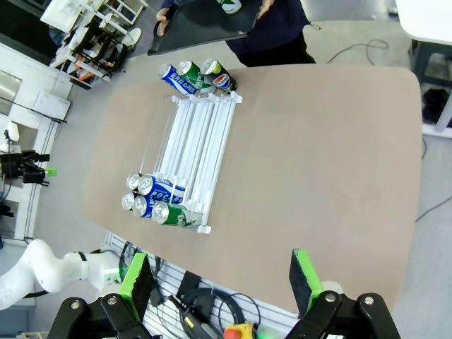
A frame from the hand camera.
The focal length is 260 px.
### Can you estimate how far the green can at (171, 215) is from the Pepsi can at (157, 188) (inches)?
3.5

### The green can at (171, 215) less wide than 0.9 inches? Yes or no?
no

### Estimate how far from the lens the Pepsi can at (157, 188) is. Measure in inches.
23.9

